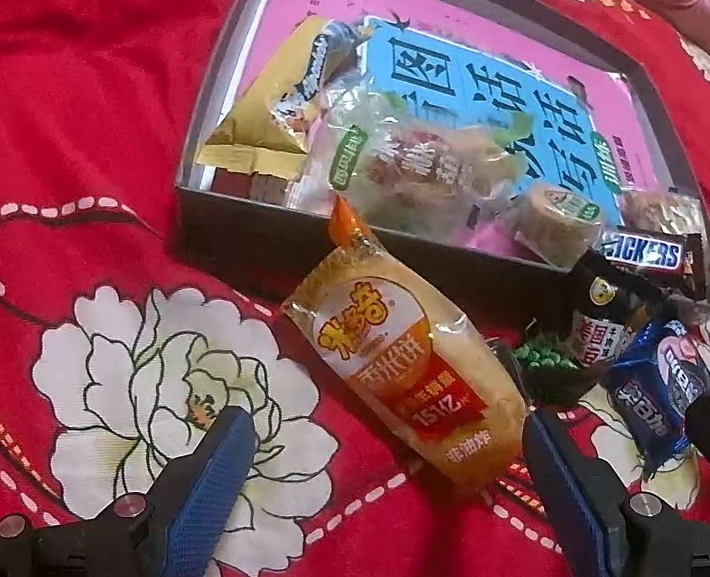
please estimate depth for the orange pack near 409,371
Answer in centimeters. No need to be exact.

Estimated at 13 centimeters.

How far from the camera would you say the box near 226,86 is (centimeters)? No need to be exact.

Around 18 centimeters.

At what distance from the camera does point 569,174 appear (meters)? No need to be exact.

It's roughly 0.23 meters from the lens.

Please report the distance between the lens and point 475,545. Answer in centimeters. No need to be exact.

Estimated at 14 centimeters.

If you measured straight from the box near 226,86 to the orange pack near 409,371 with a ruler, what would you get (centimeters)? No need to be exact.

Around 14 centimeters.

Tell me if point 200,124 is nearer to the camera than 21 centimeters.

yep

